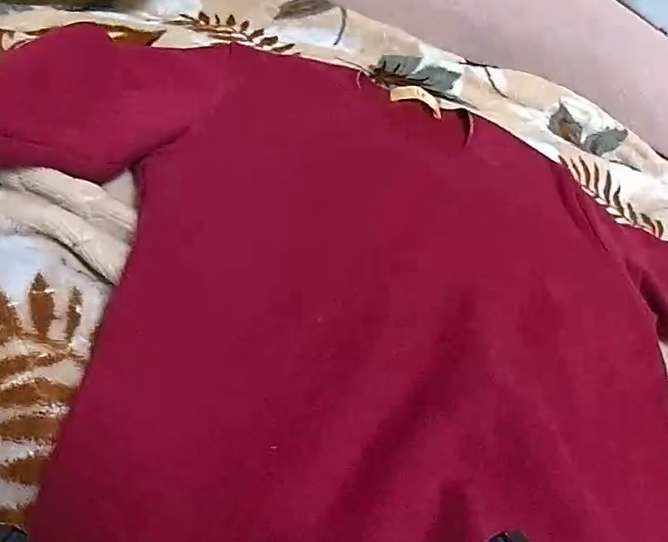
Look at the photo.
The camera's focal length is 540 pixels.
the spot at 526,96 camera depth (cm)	58.5
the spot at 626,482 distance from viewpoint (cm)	21.9
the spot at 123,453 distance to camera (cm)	15.4
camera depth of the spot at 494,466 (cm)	19.8
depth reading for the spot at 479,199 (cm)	35.2
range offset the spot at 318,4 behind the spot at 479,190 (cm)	18.1
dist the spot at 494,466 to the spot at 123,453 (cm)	14.0
